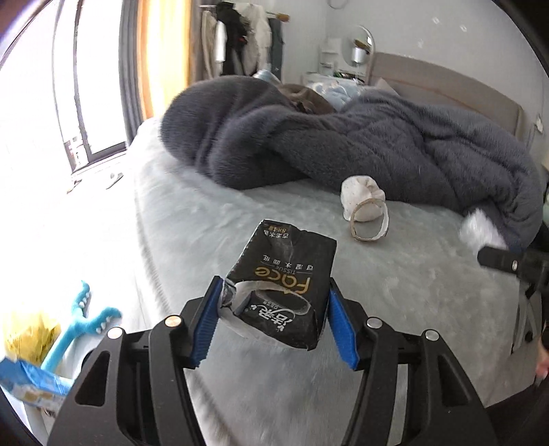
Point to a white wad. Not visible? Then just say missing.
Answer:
360,194
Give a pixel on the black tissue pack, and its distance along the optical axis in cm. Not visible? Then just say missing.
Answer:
285,292, 10.5 centimeters
